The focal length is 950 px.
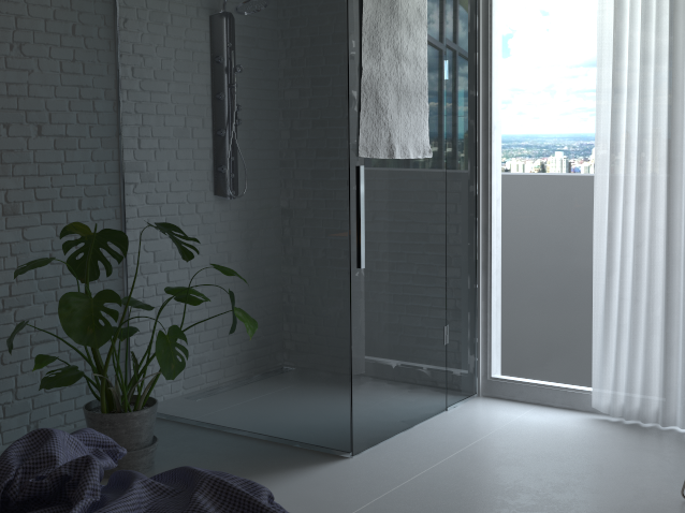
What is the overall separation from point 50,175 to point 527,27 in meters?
2.46

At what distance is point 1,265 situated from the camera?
170 inches

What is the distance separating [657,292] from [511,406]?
3.22 ft

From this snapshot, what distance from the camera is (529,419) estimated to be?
15.3 feet

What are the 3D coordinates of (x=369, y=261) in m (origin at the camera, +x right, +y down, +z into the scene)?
(0.12, 0.02, 4.18)

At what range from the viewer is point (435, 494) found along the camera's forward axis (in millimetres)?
3711

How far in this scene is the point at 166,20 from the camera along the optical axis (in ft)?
14.9

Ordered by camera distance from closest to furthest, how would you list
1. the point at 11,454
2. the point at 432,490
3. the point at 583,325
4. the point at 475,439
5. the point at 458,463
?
the point at 11,454, the point at 432,490, the point at 458,463, the point at 475,439, the point at 583,325

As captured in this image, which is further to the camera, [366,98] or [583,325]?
[583,325]

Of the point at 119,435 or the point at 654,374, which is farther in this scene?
the point at 654,374

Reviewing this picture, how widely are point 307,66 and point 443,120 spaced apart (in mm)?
878

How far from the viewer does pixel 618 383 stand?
4.59 meters

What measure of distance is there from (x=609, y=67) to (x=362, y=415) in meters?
2.02

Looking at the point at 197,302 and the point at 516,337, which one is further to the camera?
the point at 516,337

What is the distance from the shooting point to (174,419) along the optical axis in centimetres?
478

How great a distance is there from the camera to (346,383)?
13.6 feet

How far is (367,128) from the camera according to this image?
4.09 metres

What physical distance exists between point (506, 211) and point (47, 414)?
2492mm

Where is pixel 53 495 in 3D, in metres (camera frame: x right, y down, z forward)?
(-0.66, 0.55, 2.23)

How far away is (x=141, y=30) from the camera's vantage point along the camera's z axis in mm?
4643

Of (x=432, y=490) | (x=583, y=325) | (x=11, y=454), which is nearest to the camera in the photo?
(x=11, y=454)

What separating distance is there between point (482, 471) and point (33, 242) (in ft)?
7.46

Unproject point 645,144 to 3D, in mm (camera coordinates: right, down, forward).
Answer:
(1427, -528, 4385)
